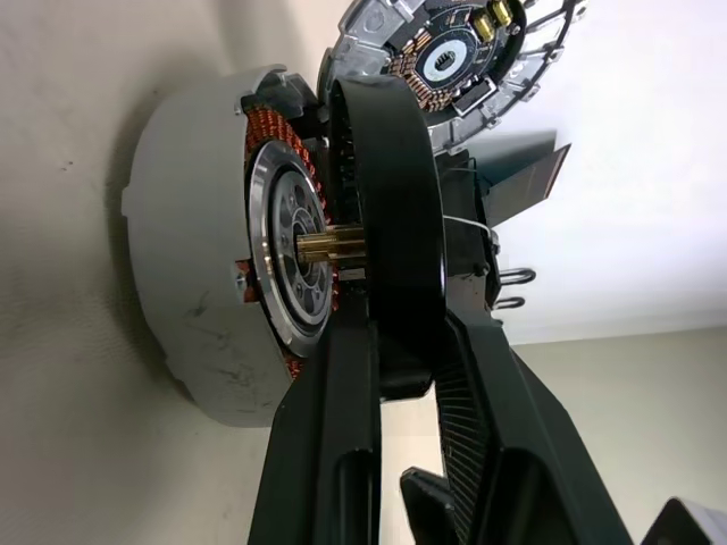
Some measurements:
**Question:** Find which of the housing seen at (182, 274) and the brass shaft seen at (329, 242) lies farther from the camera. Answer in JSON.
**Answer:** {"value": "brass shaft"}

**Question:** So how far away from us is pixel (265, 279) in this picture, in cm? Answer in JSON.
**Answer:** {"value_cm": 8.8}

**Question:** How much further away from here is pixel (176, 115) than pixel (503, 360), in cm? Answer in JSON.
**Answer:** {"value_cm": 2.2}

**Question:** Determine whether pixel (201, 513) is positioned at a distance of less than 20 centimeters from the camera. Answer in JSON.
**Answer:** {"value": true}

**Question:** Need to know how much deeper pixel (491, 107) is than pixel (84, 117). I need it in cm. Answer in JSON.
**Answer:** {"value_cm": 8.6}

